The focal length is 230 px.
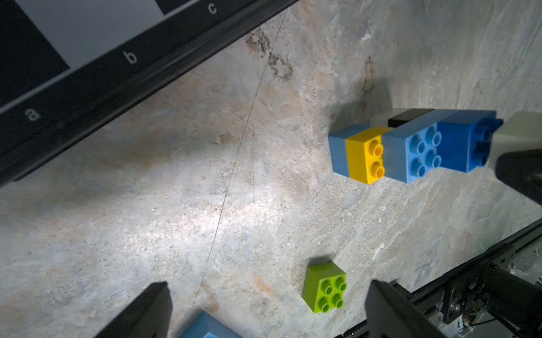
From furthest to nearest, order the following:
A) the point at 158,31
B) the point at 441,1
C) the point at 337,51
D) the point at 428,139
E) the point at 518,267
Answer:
the point at 518,267 > the point at 441,1 > the point at 337,51 > the point at 428,139 > the point at 158,31

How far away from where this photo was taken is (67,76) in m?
0.082

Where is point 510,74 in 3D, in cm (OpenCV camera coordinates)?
(31.3, -11.6, 30.3)

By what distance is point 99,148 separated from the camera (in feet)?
0.407

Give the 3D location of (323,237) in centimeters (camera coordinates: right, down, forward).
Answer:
(4.8, 5.9, 21.6)

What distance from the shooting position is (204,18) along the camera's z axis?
0.320ft

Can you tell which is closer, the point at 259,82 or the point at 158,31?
the point at 158,31

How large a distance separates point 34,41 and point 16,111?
0.024 meters

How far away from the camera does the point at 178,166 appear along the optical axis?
0.475 ft

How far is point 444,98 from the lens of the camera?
25.2cm

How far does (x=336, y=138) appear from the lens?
0.606ft

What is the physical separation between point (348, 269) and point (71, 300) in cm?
22.7

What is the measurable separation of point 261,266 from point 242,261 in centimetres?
1.9

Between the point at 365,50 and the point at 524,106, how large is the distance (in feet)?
1.076

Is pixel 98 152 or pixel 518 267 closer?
pixel 98 152

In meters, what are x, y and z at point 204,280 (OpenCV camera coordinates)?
(-0.049, 0.077, 0.171)

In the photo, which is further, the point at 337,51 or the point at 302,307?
the point at 302,307

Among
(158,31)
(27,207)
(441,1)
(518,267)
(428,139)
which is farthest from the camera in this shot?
(518,267)

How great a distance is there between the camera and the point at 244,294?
0.190 meters

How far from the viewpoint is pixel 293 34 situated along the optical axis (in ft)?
0.522

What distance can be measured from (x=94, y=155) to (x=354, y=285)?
25.9cm

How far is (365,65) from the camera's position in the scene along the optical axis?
7.62 inches

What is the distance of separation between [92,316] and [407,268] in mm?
321
